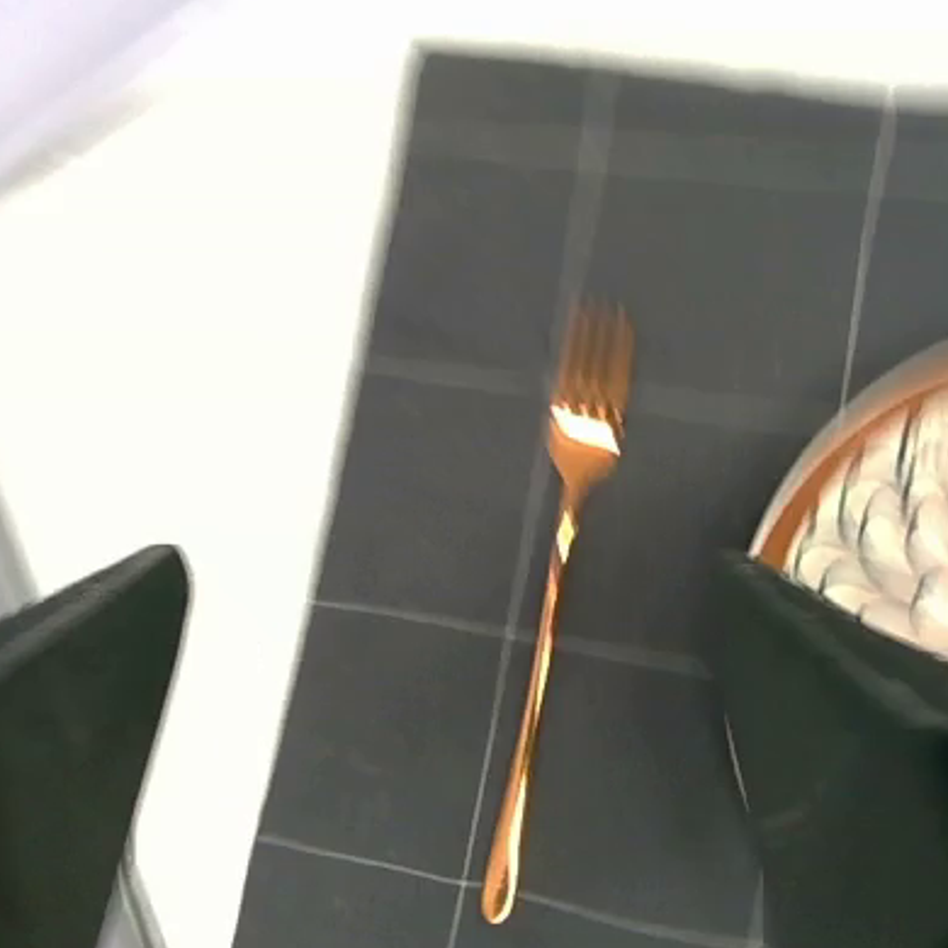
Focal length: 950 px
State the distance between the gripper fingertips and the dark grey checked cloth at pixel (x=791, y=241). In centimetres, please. 22.4 cm
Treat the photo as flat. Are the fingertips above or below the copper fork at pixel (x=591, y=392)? below
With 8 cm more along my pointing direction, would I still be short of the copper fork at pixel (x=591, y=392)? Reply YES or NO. YES
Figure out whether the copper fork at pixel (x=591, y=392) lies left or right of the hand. right
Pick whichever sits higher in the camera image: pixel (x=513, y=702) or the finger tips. the finger tips
